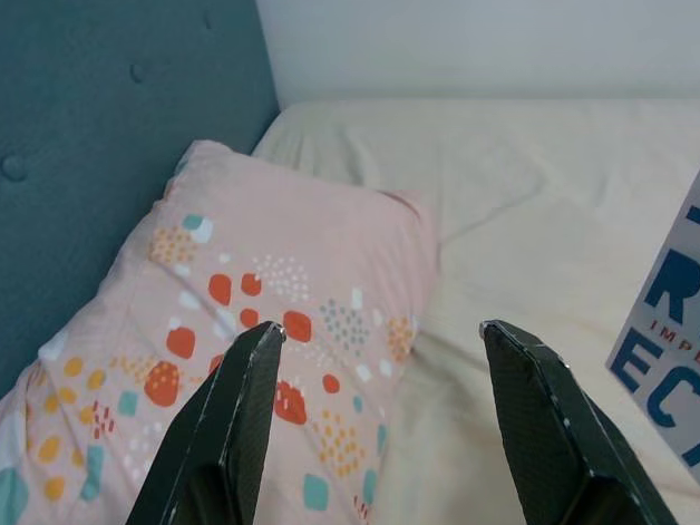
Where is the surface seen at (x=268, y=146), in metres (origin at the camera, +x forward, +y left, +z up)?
(0.880, 0.158, 0.222)

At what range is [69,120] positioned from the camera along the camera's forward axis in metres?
0.450

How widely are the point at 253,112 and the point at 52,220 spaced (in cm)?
51.7

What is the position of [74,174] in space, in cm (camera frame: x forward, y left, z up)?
(45.9, 27.8, 8.8)

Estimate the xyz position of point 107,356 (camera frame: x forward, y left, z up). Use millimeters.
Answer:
(374, 199, -77)

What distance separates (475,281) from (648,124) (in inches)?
20.05

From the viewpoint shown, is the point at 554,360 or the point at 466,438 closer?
the point at 554,360

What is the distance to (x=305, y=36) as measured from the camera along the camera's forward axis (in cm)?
90.7

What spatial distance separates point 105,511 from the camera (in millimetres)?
317

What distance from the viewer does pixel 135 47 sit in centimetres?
54.0

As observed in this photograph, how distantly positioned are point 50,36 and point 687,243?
537mm

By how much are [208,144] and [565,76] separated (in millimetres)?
697

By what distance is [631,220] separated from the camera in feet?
2.171

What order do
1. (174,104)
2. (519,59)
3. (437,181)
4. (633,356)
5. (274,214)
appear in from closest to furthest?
1. (633,356)
2. (274,214)
3. (174,104)
4. (437,181)
5. (519,59)

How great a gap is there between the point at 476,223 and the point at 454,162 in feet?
0.517

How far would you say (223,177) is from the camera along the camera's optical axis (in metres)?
0.566

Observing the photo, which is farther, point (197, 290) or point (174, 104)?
point (174, 104)

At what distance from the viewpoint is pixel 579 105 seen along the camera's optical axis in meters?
0.874

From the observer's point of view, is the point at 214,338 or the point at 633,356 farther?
the point at 214,338

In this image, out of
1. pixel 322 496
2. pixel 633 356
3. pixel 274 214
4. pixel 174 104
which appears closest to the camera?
pixel 633 356

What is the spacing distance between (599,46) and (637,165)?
0.870 ft

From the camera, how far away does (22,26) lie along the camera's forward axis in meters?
0.399

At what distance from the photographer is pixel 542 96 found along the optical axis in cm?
91.6
